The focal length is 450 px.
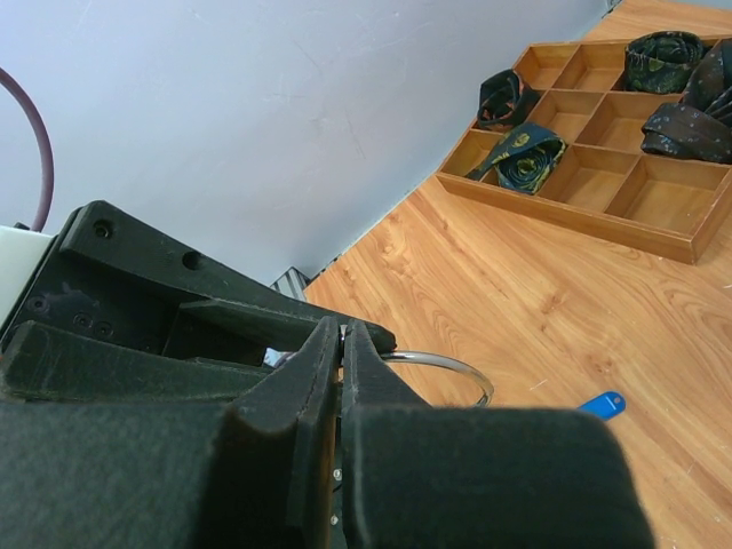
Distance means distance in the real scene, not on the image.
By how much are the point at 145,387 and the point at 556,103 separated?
2.153 feet

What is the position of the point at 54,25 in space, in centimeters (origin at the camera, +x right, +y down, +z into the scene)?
(-35.9, -28.6, 51.3)

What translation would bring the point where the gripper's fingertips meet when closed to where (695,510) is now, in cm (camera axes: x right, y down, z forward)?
(27.7, 17.4, 20.9)

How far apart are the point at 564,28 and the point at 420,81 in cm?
27.1

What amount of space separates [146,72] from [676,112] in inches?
24.30

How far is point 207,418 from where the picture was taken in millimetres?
33

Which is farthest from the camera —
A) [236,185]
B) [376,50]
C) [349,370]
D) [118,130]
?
[236,185]

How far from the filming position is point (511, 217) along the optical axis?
60.6 cm

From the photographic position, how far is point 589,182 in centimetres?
55.9

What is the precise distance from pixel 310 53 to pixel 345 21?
0.216ft

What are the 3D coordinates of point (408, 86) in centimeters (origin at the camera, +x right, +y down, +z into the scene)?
(7.4, -29.6, 70.9)

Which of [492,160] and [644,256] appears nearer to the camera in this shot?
[644,256]

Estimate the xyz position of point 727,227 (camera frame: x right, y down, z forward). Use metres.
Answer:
(0.369, -0.045, 0.445)

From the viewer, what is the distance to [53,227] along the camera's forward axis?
645 mm

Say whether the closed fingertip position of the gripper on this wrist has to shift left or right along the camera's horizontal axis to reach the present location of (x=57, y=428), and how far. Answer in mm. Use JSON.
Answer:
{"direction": "left", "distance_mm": 16}

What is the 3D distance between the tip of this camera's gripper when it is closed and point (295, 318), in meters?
0.02

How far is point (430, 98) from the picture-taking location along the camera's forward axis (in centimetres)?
73.6

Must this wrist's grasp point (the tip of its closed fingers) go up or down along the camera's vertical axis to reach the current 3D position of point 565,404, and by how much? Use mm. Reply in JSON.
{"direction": "down", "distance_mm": 117}

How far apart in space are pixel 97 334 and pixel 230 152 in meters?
0.56

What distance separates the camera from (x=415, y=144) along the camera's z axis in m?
0.78

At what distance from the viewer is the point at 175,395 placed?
0.481 ft

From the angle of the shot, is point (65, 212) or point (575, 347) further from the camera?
point (65, 212)

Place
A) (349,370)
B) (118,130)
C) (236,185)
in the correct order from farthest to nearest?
(236,185), (118,130), (349,370)

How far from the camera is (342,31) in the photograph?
62.6 cm

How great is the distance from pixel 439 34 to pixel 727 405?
1.957 ft

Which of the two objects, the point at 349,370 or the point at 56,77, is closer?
the point at 349,370

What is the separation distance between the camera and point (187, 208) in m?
0.70
